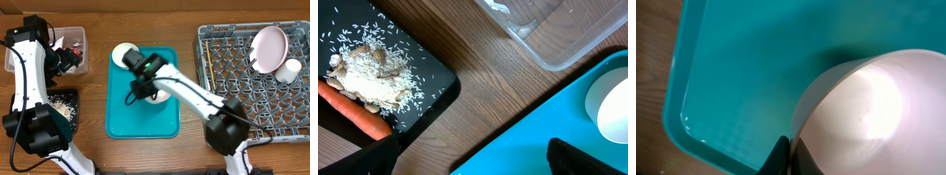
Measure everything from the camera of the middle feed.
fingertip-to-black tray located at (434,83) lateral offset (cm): 6 to the left
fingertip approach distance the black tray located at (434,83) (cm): 15
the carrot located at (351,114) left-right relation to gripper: left
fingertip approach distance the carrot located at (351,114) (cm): 12
